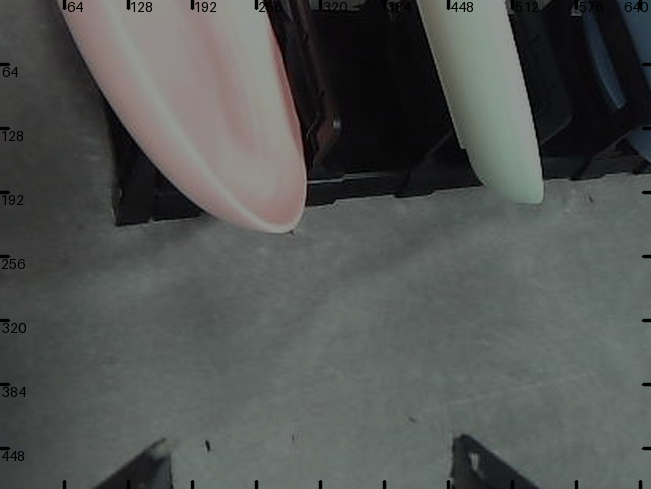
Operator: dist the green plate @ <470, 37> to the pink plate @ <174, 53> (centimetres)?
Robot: 12.4
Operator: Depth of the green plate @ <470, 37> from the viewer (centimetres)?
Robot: 28.5
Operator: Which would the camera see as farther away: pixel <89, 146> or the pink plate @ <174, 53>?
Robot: pixel <89, 146>
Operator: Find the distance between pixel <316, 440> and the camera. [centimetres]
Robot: 35.5
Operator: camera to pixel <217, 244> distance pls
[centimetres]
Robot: 37.4
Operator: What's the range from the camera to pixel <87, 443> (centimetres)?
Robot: 31.5
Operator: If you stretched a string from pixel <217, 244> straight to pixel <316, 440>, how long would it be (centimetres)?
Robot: 11.3
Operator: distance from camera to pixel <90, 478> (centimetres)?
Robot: 31.1
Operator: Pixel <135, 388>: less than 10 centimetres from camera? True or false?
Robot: false
